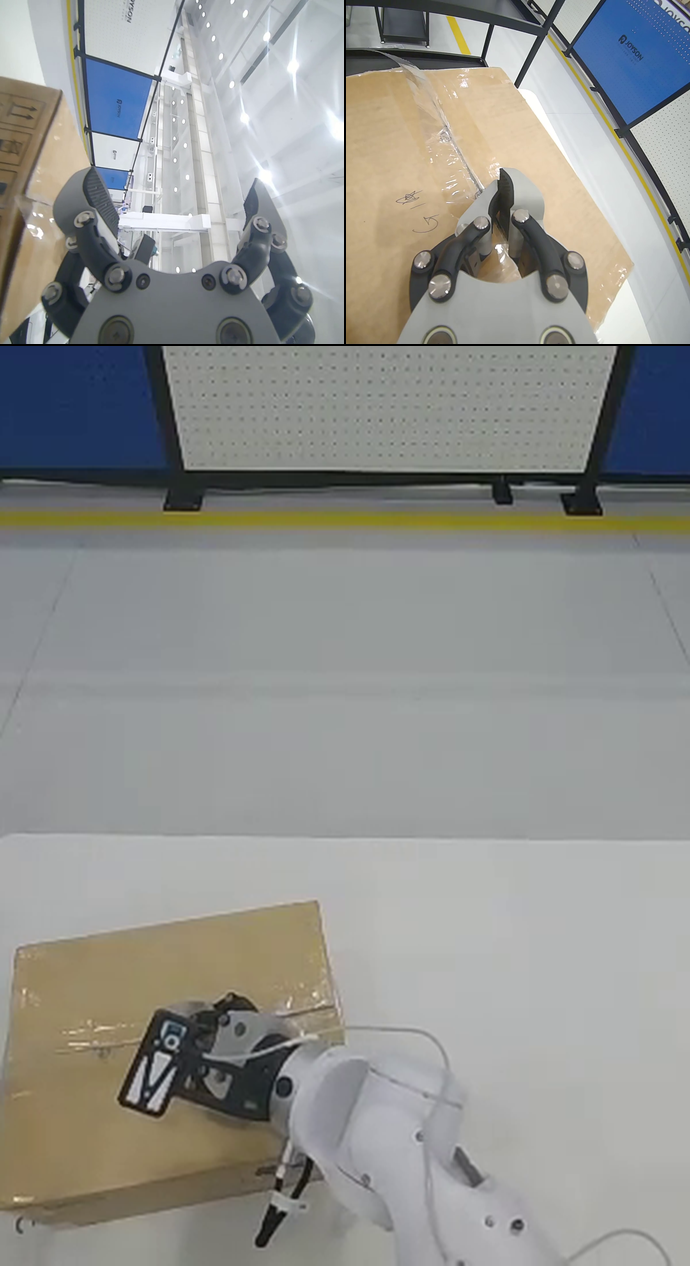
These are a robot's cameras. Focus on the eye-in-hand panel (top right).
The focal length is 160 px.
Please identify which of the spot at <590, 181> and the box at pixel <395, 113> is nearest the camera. the box at pixel <395, 113>
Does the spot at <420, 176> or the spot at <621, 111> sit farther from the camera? the spot at <621, 111>
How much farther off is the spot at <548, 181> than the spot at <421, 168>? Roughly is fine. about 5 centimeters
